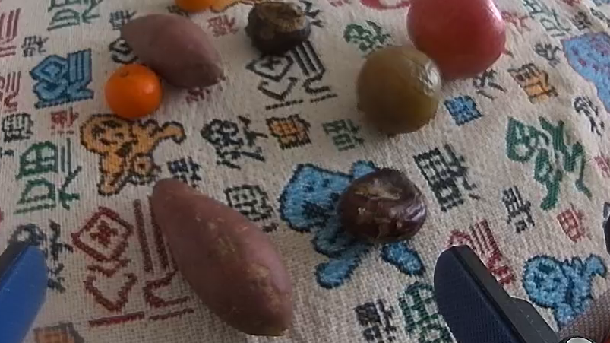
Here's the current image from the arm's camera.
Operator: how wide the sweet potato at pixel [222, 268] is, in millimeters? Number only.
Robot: 37
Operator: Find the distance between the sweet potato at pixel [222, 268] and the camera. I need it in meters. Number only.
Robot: 0.177
